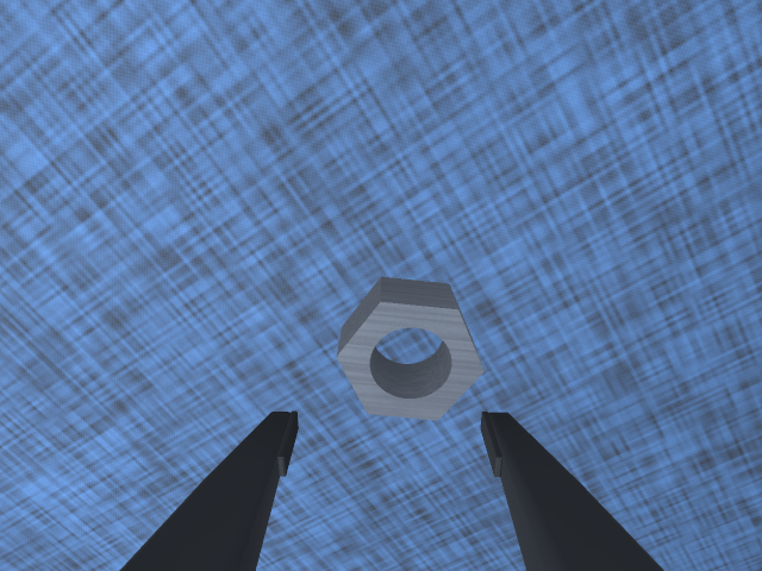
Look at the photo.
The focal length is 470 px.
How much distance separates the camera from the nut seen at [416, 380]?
0.153 m
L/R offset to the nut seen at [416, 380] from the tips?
0.009 m to the right
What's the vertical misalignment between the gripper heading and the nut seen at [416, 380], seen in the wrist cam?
0.014 m up
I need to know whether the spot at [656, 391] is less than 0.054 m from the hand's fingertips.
no
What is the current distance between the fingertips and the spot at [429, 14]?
0.121 m
